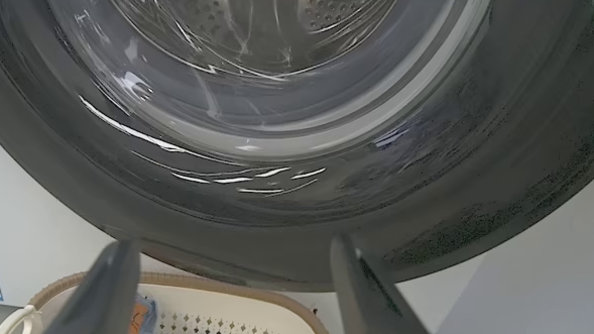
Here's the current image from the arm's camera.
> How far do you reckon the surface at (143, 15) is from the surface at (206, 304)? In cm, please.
27.6
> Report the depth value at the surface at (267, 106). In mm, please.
414
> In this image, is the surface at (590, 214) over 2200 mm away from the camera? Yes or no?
No.
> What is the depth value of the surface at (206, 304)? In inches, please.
19.1
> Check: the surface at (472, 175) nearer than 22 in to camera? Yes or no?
Yes.
